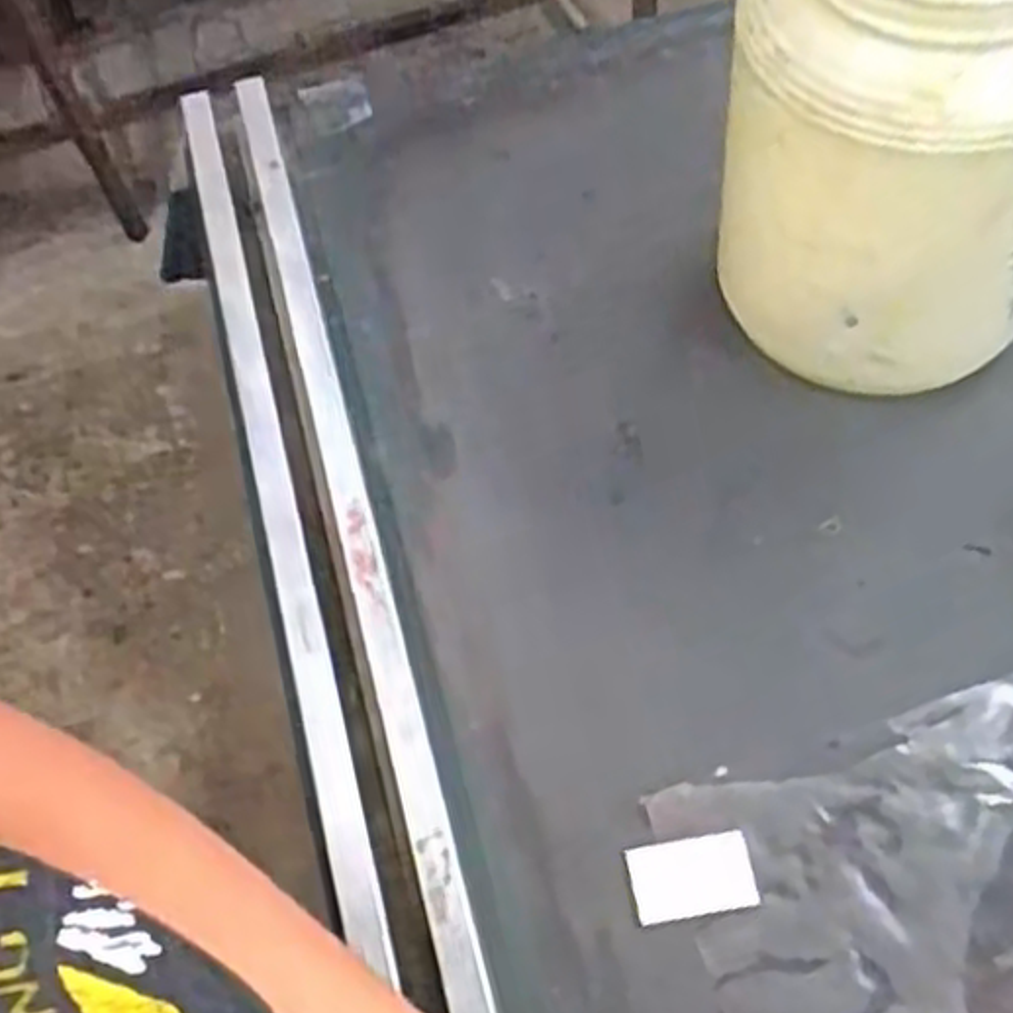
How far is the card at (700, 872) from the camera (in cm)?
51.1
